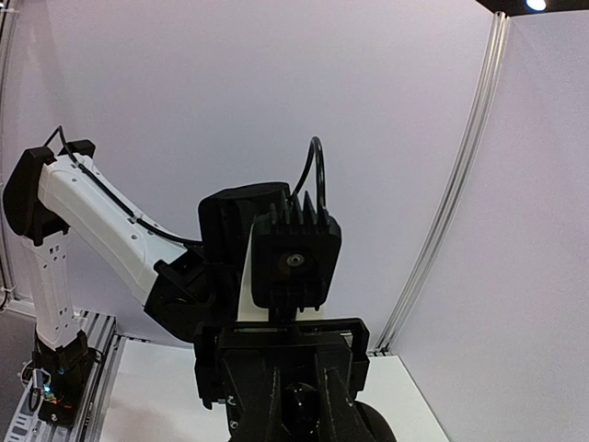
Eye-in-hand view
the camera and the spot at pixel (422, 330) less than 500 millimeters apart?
Nope.

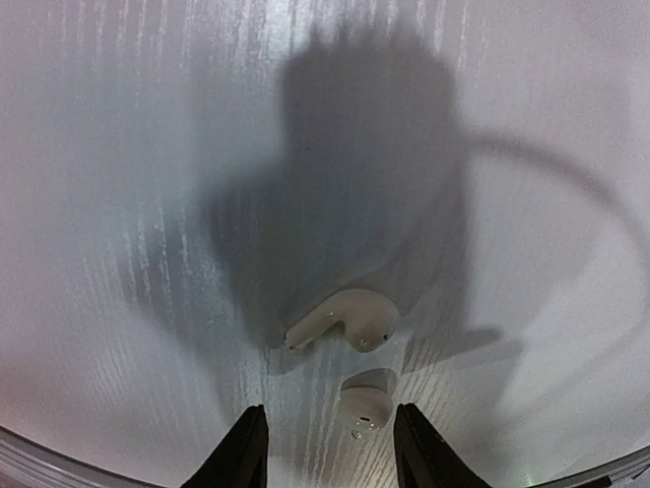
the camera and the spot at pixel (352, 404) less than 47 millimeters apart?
Nope.

